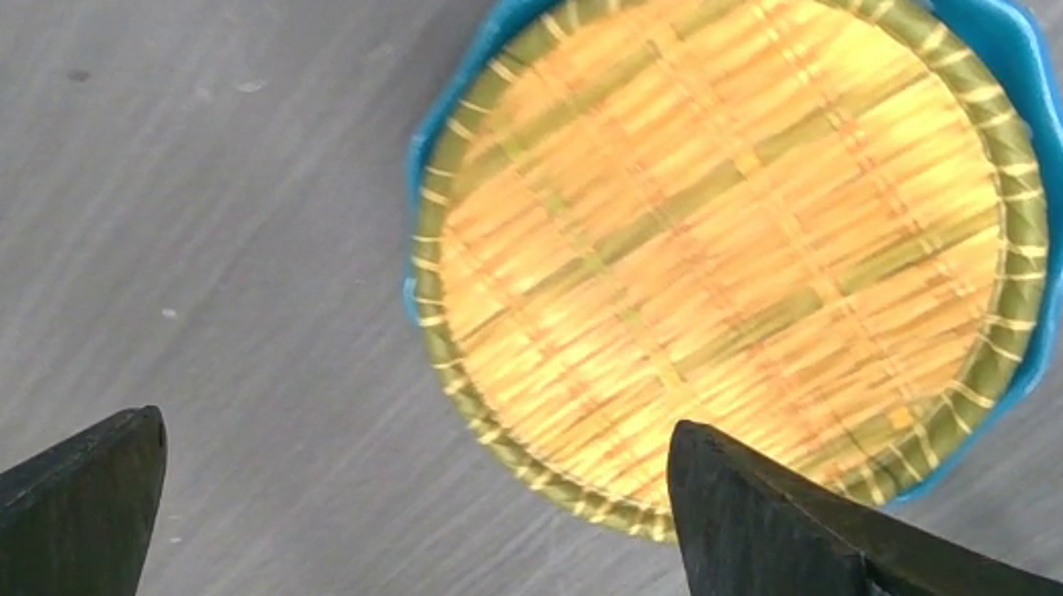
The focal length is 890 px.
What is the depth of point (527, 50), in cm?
25.4
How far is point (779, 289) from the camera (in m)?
0.270
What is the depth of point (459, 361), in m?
0.291
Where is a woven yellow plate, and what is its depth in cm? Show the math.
Location: (732, 232)
Edges: (417, 293), (1040, 187)
Apparent size = sqrt((1040 - 417)^2 + (293 - 187)^2) = 632 px
Physical size: about 17.6 cm
Depth = focal length * physical size / apparent size = 890 * 17.6 / 632 = 24.8 cm
